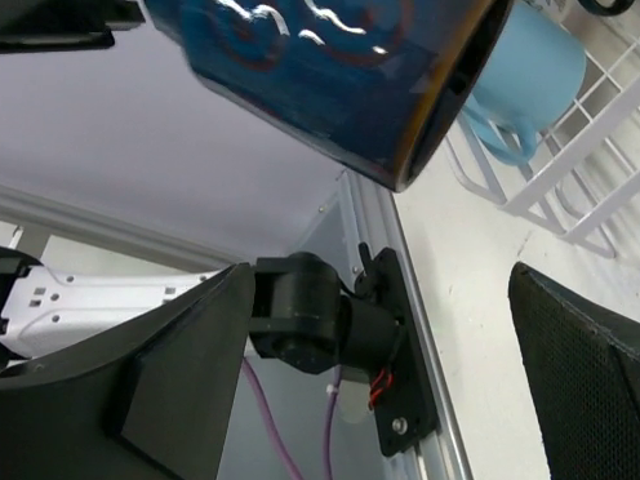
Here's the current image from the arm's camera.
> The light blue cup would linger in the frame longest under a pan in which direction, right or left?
right
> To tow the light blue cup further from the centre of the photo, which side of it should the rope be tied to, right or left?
right
